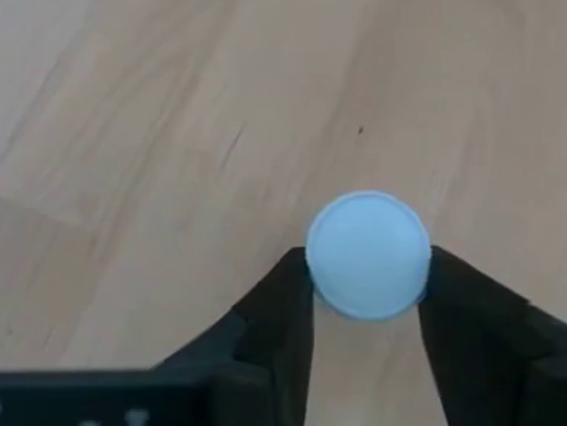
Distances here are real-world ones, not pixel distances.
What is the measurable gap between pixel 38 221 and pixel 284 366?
124 millimetres

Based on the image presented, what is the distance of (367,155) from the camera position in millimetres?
161

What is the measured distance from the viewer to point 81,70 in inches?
6.54

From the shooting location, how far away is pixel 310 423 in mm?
149

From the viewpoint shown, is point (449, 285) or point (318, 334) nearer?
point (449, 285)

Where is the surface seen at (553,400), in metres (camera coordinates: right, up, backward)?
(0.033, -0.023, -0.055)

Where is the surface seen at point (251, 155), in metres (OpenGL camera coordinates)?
(-0.011, 0.020, -0.161)

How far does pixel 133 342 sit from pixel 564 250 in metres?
0.148

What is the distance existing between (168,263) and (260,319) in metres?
0.091

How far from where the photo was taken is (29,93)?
16.5cm

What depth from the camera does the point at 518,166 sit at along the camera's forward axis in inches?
6.29

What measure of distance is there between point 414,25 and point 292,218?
0.086 meters

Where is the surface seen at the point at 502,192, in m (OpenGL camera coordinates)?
(0.078, 0.007, -0.159)

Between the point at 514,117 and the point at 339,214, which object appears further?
the point at 514,117

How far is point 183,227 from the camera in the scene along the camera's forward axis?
158 mm

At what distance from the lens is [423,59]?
0.166 m

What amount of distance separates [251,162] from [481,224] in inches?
3.23

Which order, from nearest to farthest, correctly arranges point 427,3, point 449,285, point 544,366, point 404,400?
point 544,366, point 449,285, point 404,400, point 427,3

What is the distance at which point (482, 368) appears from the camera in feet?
0.240

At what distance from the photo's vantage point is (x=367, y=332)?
0.152m

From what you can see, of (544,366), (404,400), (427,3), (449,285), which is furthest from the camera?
(427,3)

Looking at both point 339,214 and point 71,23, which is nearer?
point 339,214

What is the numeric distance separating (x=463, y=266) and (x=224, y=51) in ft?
0.383
